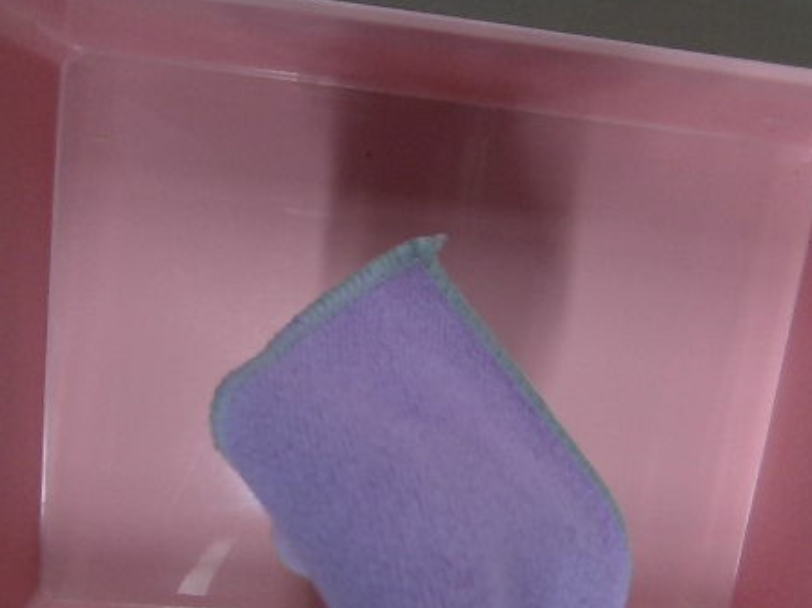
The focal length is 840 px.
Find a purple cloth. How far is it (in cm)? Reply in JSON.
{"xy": [456, 534], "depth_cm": 18.7}
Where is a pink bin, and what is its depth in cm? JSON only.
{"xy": [711, 249], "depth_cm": 34.4}
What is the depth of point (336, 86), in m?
0.317
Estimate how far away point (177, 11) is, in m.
0.237
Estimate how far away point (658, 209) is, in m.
0.338
